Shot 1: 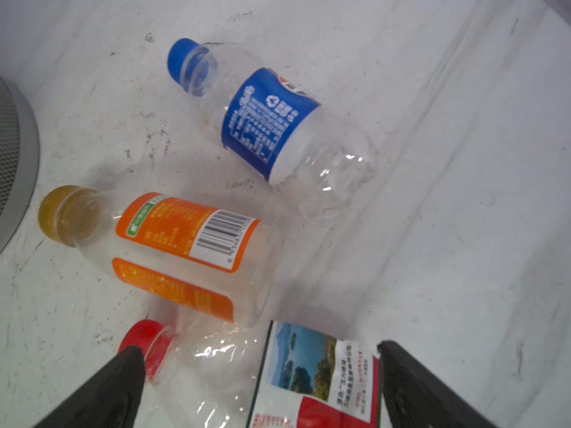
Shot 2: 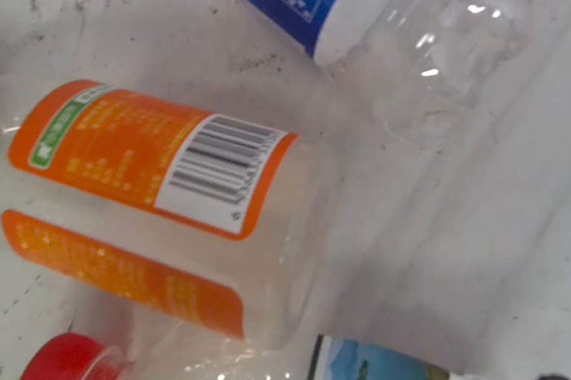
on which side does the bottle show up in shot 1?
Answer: left
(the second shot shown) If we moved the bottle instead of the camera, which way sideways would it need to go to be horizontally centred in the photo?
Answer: right
